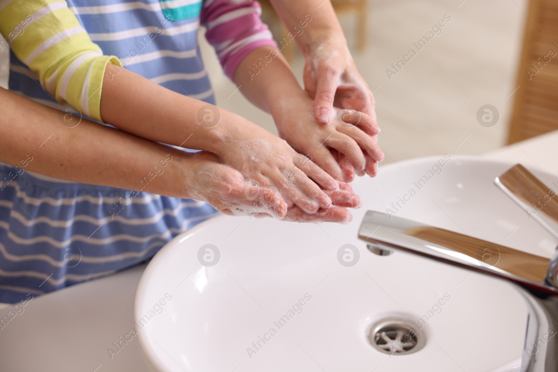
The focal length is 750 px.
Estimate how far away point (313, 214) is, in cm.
78.1
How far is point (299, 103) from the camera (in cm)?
88.8
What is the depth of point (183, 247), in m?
0.827
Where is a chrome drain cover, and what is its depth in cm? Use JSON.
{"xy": [396, 337], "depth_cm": 82.9}
